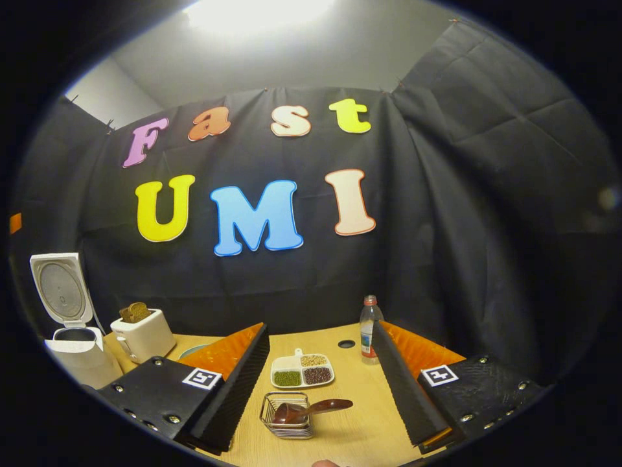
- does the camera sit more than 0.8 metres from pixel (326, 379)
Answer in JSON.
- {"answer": false}
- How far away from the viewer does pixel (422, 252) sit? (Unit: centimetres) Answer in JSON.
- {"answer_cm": 71.0}
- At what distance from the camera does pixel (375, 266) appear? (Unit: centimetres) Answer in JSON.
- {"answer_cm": 79.0}
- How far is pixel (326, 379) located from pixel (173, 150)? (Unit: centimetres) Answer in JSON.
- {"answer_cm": 125.6}
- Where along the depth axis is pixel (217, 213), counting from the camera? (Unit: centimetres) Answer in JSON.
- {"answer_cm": 80.8}
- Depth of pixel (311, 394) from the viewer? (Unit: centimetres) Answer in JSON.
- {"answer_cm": 33.3}
